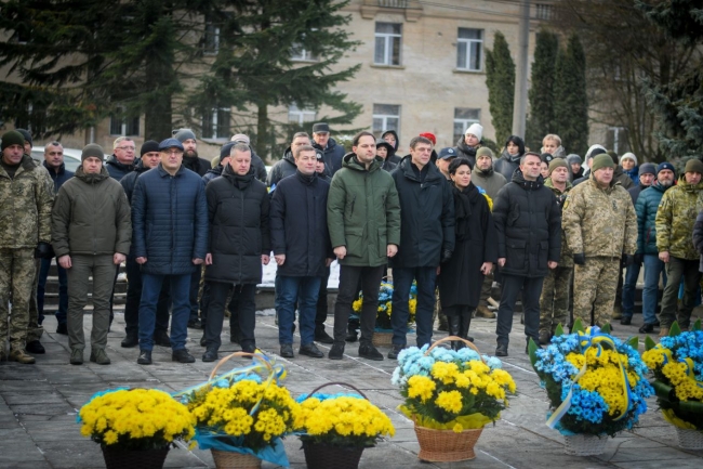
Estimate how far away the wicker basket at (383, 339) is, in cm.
1230.5
